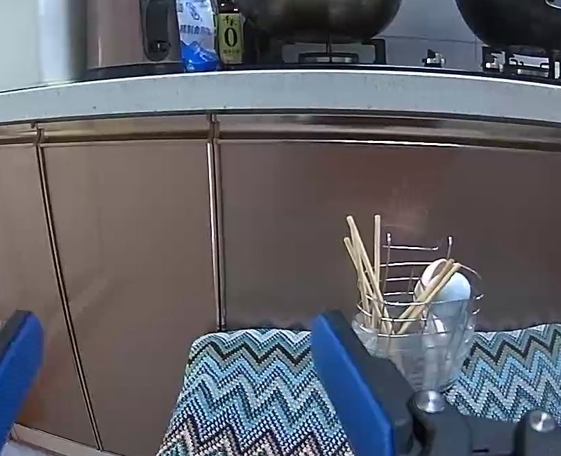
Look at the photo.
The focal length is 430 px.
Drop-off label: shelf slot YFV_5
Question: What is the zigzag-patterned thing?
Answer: A woven cloth or mat

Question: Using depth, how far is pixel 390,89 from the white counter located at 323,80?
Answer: 7.8 cm

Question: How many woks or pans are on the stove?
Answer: Two

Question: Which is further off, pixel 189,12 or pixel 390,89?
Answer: pixel 189,12

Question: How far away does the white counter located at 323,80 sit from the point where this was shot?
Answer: 46.7 cm

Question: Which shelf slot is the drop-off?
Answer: YFV_5

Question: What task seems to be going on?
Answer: The gripper seems to be handling a utensil holder in a kitchen.

